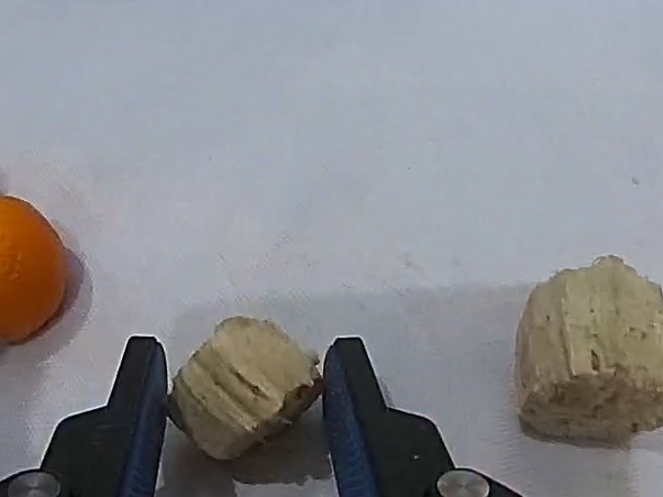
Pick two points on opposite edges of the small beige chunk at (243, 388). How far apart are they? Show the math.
Actual span ~ 2.6 cm
Edges: (196, 445), (290, 334)
Apparent span = sqrt((290 - 196)**2 + (445 - 334)**2) = 145 px
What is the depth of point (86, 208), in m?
0.173
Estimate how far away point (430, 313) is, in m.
0.135
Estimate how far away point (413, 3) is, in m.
0.199
